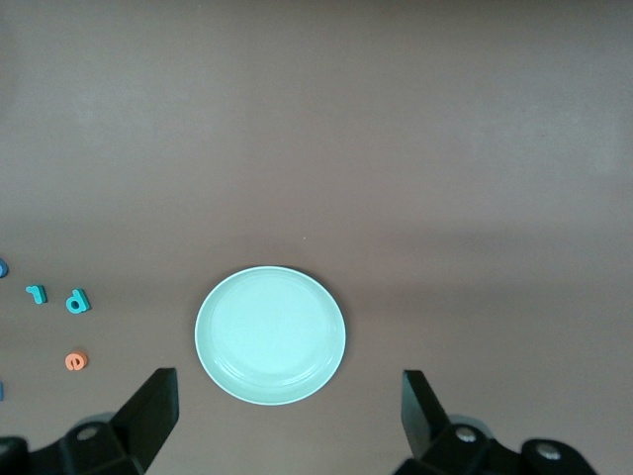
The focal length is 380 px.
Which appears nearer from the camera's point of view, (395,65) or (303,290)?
(395,65)

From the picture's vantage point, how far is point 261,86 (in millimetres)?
465

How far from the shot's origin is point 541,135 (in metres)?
0.482

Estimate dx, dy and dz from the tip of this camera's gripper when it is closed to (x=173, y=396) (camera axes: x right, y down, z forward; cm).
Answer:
(-4.5, 0.1, -1.7)

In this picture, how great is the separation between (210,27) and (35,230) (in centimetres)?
34.3

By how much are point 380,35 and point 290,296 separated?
34.5cm

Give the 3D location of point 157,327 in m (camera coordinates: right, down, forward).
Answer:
(-0.222, 0.121, 0.525)

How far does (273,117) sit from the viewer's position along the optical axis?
0.472m

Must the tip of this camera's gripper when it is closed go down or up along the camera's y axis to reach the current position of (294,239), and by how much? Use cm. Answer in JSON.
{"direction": "up", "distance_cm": 5.9}

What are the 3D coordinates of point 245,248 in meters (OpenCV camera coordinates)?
(-0.096, 0.013, 0.505)

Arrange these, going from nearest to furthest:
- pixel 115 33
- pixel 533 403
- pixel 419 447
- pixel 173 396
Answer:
1. pixel 419 447
2. pixel 173 396
3. pixel 115 33
4. pixel 533 403

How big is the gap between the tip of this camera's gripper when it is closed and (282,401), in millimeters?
398

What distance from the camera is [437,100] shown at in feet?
1.547

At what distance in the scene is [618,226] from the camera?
19.94 inches

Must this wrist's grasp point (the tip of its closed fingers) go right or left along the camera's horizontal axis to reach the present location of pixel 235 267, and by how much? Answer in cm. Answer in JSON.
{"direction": "left", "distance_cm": 10.0}

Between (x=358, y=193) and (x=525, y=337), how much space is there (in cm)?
31.4

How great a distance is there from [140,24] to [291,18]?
178 millimetres

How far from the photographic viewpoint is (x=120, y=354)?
1.749 ft

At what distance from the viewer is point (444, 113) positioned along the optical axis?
474mm

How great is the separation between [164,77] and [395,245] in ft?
1.169

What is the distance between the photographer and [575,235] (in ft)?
1.667

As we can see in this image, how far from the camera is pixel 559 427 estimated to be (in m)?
0.564

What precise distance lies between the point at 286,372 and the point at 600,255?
0.459 metres

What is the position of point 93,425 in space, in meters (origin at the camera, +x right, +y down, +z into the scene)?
(-0.065, 0.054, 0.110)

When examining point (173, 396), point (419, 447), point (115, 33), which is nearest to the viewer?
point (419, 447)

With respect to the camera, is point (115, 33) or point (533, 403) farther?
point (533, 403)

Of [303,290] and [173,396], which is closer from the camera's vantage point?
[173,396]
